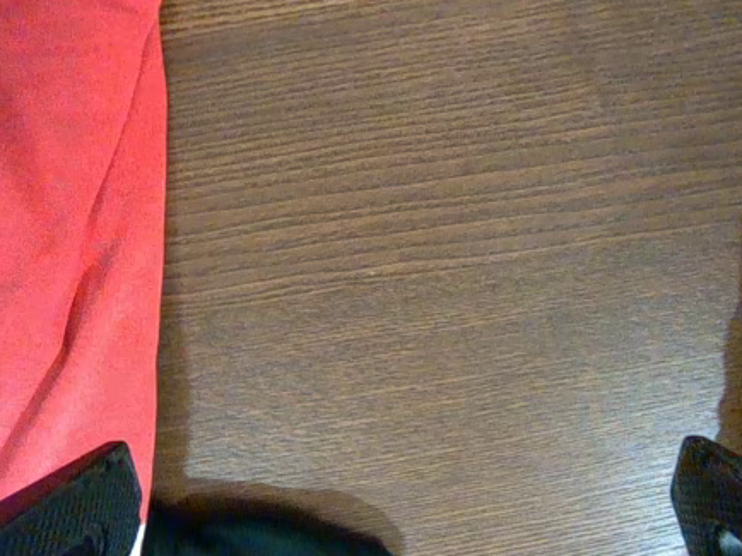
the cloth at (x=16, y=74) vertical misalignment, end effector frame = up: 5.0 cm
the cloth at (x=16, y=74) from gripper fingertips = 19.7 cm
